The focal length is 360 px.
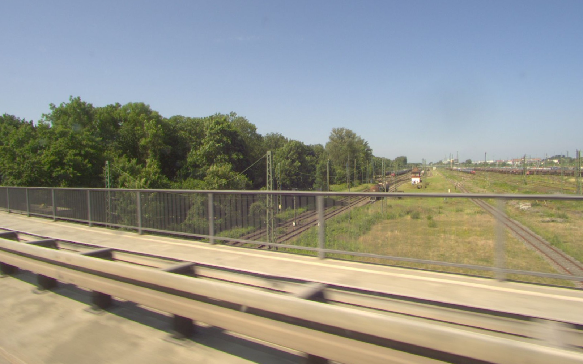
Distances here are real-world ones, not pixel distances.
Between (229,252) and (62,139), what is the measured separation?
32.2 metres

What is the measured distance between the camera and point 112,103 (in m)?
75.8

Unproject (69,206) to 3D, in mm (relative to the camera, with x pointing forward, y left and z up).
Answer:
(10278, 6367, -665)

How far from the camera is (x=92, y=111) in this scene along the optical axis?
69.0m

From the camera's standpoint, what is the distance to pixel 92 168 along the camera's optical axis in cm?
5689

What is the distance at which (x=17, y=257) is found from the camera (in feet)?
14.0

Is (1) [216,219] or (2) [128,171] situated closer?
(1) [216,219]

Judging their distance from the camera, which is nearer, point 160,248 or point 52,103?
point 160,248

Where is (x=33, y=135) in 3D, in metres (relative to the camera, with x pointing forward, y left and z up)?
(52.07, 37.49, 6.56)

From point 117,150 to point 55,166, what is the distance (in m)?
18.1

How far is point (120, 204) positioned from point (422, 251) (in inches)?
1490

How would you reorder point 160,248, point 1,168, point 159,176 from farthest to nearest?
point 159,176 → point 1,168 → point 160,248

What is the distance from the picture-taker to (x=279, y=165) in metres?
74.6

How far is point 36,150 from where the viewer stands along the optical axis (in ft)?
168

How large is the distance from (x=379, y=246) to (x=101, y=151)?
47.1m

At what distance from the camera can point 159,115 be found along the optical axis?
7568 cm

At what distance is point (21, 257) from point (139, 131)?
7791 centimetres

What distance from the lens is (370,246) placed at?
43.7 metres

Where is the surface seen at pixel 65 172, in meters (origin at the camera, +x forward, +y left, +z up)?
(48.42, 30.52, 1.16)

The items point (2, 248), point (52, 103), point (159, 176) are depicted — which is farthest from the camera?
point (52, 103)

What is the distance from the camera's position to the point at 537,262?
35.0 meters

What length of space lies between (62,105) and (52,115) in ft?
8.39

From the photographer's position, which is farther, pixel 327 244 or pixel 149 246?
pixel 327 244
